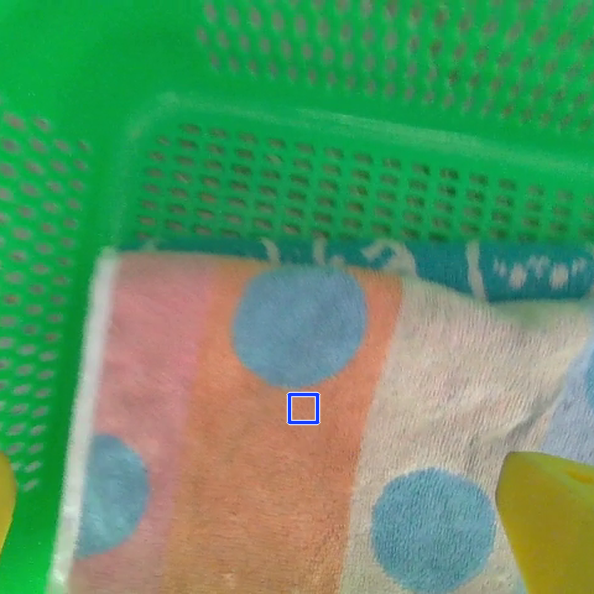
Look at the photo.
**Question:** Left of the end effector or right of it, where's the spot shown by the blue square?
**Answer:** right

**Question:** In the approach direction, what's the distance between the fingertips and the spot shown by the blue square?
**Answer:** 2.5 inches

